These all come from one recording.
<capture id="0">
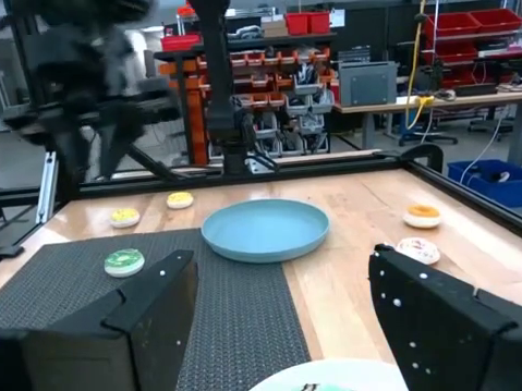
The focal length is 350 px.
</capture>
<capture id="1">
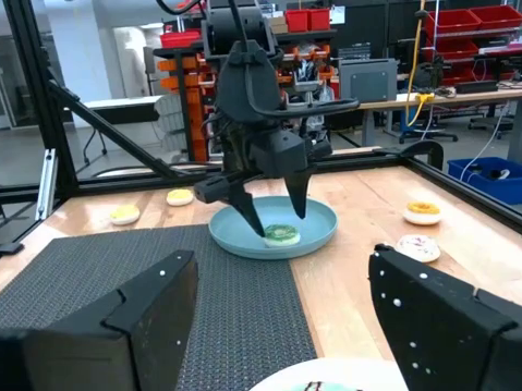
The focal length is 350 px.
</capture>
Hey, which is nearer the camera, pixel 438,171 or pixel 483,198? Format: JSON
{"estimate": "pixel 483,198"}
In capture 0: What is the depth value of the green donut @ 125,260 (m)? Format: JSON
{"estimate_m": 0.4}
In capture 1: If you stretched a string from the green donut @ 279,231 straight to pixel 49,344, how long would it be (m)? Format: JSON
{"estimate_m": 0.5}
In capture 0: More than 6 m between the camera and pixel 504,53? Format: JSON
{"estimate": false}
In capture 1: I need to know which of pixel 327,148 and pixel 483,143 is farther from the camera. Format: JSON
{"estimate": "pixel 483,143"}
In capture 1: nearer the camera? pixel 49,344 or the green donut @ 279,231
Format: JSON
{"estimate": "pixel 49,344"}
